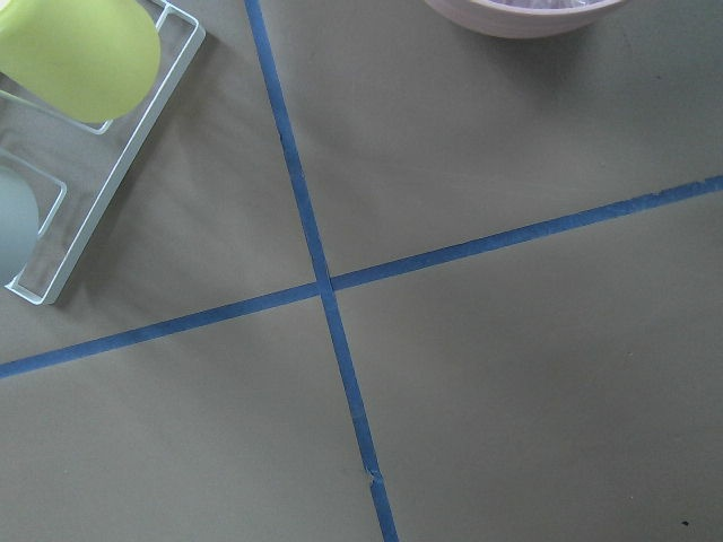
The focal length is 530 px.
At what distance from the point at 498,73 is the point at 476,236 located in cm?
11.3

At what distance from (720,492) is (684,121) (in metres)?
0.251

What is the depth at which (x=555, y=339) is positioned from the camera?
355 millimetres

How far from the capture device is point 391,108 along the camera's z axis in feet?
1.193

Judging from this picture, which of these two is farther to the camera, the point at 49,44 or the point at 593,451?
the point at 593,451

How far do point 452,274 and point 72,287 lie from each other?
267 mm

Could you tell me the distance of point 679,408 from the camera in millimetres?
351

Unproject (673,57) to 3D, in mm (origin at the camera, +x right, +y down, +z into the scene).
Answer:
(212, -148, 356)

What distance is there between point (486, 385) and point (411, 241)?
111 millimetres

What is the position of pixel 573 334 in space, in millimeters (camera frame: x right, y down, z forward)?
(143, 41, 355)

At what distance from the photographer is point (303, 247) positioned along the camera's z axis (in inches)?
14.36

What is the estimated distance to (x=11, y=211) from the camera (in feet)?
0.986

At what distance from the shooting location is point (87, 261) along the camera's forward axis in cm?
37.1

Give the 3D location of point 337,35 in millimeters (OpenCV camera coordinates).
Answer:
(-17, -166, 366)

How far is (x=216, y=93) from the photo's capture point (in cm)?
36.9

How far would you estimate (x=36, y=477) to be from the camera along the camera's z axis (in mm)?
370

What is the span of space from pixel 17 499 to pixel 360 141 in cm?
35.1

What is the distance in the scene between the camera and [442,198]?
1.184 ft

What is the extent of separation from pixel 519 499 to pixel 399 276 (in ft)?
0.561

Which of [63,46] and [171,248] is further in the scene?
[171,248]

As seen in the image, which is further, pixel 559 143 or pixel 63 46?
pixel 559 143
